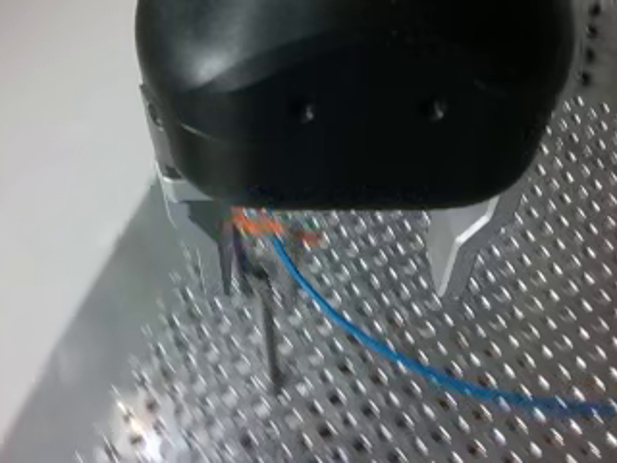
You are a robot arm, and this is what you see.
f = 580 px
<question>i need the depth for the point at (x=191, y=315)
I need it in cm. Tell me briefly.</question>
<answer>Estimated at 36.8 cm.</answer>
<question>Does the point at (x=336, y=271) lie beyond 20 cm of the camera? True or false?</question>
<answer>true</answer>
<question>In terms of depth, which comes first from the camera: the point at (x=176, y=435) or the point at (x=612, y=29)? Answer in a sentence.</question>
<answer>I'd say the point at (x=176, y=435).</answer>
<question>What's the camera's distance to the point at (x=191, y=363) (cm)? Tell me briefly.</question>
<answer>35.2 cm or so.</answer>
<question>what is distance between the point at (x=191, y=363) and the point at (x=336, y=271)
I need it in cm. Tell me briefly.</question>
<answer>Somewhere around 10.9 cm.</answer>
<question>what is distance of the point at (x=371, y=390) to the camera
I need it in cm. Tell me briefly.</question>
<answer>34.5 cm from the camera.</answer>
